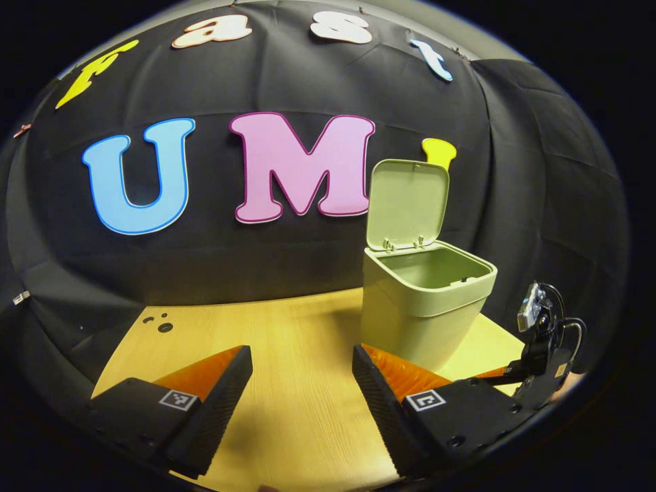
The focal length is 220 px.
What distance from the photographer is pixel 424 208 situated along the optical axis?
0.43m

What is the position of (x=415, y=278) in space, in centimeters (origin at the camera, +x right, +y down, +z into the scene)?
(20.9, 8.5, 48.5)

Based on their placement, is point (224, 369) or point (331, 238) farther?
point (331, 238)

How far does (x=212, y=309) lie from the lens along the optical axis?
592 millimetres

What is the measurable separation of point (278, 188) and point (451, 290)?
0.43m

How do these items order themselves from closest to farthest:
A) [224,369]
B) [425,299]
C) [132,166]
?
[224,369]
[425,299]
[132,166]

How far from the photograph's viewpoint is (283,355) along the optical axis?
0.44 metres

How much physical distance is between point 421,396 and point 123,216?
2.063 ft

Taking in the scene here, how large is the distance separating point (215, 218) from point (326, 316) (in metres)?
0.43

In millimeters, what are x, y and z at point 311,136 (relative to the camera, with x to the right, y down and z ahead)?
(-30, -298, 464)

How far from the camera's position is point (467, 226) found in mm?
756

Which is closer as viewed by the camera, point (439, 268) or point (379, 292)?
point (379, 292)

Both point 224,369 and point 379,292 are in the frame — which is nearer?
point 224,369

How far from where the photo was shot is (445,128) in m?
0.59

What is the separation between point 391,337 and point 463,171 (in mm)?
725

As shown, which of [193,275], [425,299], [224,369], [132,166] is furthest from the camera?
[193,275]

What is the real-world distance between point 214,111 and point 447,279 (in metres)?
0.67

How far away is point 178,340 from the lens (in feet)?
1.42

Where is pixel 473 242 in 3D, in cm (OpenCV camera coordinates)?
(63.9, -2.3, 80.2)

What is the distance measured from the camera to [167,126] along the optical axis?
1.079 ft

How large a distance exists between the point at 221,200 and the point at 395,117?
1.806ft

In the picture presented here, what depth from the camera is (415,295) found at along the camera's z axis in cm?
26.4

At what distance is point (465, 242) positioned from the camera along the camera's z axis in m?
0.78
